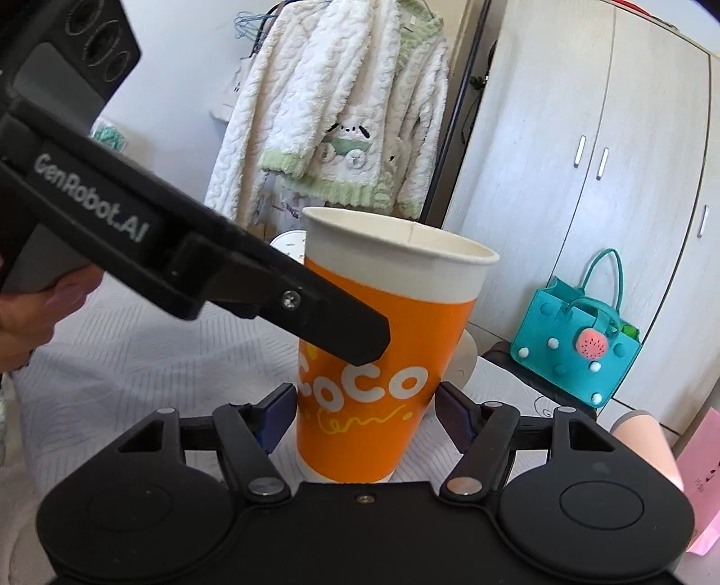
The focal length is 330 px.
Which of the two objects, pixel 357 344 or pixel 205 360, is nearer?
pixel 357 344

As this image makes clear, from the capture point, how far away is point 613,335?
57.0cm

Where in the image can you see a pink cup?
(648, 446)

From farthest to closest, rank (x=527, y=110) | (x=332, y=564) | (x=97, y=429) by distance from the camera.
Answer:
(x=527, y=110)
(x=97, y=429)
(x=332, y=564)

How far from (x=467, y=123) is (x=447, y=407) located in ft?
4.123

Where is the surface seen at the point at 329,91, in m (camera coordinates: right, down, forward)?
(-0.071, -0.473, 0.598)

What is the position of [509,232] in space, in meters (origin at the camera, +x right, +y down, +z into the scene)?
(0.413, -0.227, 0.858)

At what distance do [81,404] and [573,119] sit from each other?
1099 millimetres

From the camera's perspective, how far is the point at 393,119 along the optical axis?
743 mm

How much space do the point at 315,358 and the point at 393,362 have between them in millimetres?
29

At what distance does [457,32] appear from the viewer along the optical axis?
2.706ft

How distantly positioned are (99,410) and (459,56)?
1.280 m

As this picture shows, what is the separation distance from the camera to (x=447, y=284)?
0.094 meters

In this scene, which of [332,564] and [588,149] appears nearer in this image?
[332,564]

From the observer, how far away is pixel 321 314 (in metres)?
0.081

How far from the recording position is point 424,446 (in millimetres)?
221

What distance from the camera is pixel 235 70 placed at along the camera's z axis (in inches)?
41.89

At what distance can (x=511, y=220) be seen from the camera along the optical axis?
0.846 m
